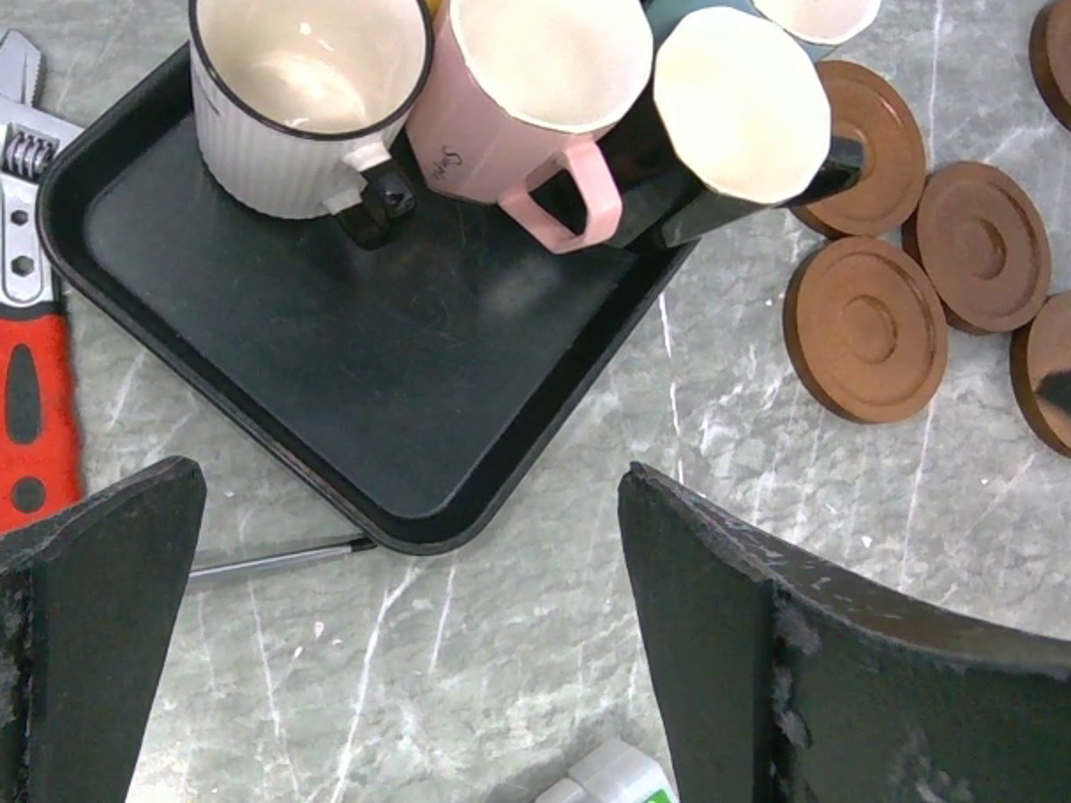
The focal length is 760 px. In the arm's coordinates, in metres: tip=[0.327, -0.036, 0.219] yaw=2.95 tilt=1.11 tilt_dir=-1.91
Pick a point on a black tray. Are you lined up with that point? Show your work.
Black tray: pixel (404, 360)
Going straight down, the gripper lands at: (295, 509)
Gap right in the image ≈ 0.047 m
Gap up in the image ≈ 0.071 m
Image right, in the arm's axes = (cos(yaw), sin(yaw)) = (cos(2.95), sin(2.95)) = (-0.982, 0.190)
Image up, in the arm's axes = (-sin(yaw), cos(yaw)) = (-0.190, -0.982)
Move = gap right * image right + gap up * image up = 0.047 * (-0.982, 0.190) + 0.071 * (-0.190, -0.982) = (-0.060, -0.061) m
New position = tip + move = (0.327, -0.036) + (-0.060, -0.061) = (0.267, -0.097) m
Distance to move = sqrt((-0.060)^2 + (-0.061)^2) = 0.086 m
Lined up (within 0.02 m)? 0.086 >= 0.02, so no
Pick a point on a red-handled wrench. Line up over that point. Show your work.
Red-handled wrench: pixel (11, 136)
Going straight down, the gripper lands at: (295, 509)
Gap right in the image ≈ -0.129 m
Gap up in the image ≈ 0.152 m
Image right, in the arm's axes = (cos(yaw), sin(yaw)) = (cos(2.95), sin(2.95)) = (-0.982, 0.190)
Image up, in the arm's axes = (-sin(yaw), cos(yaw)) = (-0.190, -0.982)
Move = gap right * image right + gap up * image up = -0.129 * (-0.982, 0.190) + 0.152 * (-0.190, -0.982) = (0.098, -0.174) m
New position = tip + move = (0.327, -0.036) + (0.098, -0.174) = (0.425, -0.210) m
Distance to move = sqrt(0.098^2 + (-0.174)^2) = 0.200 m
Lined up before the move (within 0.02 m)? 0.200 >= 0.02, so no
